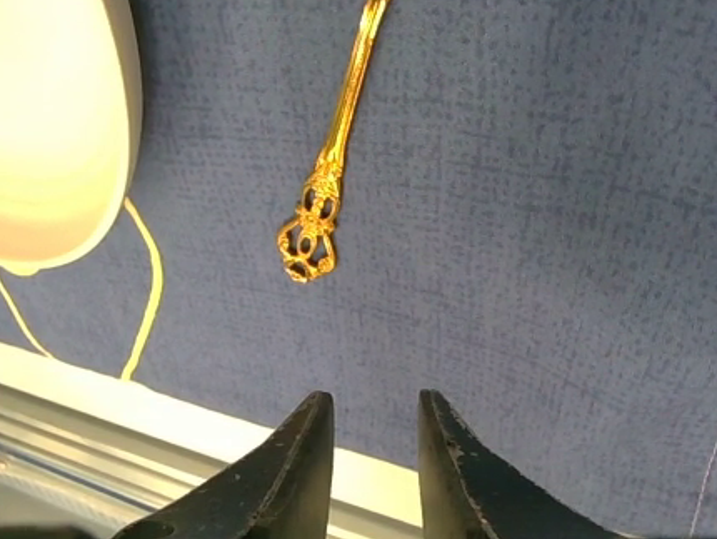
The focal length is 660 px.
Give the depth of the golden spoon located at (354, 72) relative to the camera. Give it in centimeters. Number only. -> 16.2
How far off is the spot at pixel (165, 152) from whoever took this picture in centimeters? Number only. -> 20.7
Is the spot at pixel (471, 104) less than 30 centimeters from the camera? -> yes
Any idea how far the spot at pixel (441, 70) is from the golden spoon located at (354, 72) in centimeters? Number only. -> 2.2
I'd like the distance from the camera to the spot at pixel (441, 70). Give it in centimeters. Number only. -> 15.2
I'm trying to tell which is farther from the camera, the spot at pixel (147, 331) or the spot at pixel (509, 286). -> spot at pixel (147, 331)
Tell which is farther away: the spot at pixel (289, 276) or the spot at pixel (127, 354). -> spot at pixel (127, 354)
